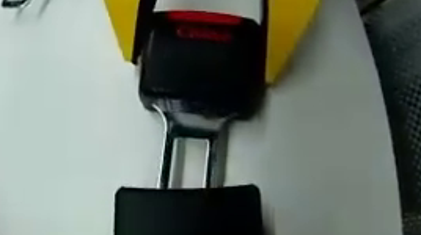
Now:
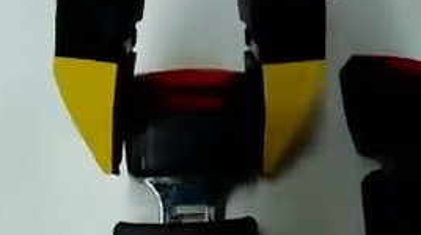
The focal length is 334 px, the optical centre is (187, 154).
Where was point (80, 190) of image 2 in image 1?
out of view
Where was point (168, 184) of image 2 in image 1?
moved
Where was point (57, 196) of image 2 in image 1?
out of view
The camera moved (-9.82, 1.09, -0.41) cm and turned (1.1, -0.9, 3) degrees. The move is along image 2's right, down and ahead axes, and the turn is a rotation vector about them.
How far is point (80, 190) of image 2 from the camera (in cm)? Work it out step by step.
Same point in image 1: out of view, so can't triangulate
Depth by eye ≈ 14.9 cm
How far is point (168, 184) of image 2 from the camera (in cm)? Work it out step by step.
Same point in image 1: it moved, so can't triangulate
Depth by eye ≈ 13.0 cm
